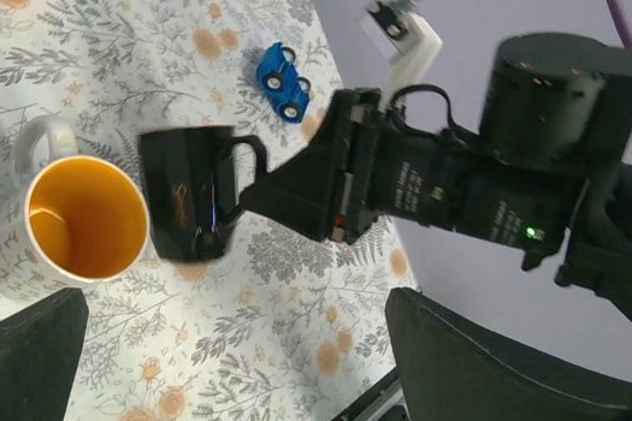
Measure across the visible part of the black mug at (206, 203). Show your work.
True size ≈ 10.5 cm
Opposite edges: (200, 127), (212, 260)
Apparent size = √((212 - 200)² + (260 - 127)²) = 134 px
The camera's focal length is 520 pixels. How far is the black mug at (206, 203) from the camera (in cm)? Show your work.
Depth = focal length × true size / apparent size = 520 × 10.5 / 134 = 40.7 cm
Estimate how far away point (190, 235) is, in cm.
40.6
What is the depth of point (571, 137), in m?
0.253
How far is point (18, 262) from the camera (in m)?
0.341
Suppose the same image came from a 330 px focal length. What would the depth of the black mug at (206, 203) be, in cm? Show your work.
Depth = focal length × true size / apparent size = 330 × 10.5 / 134 = 25.9 cm
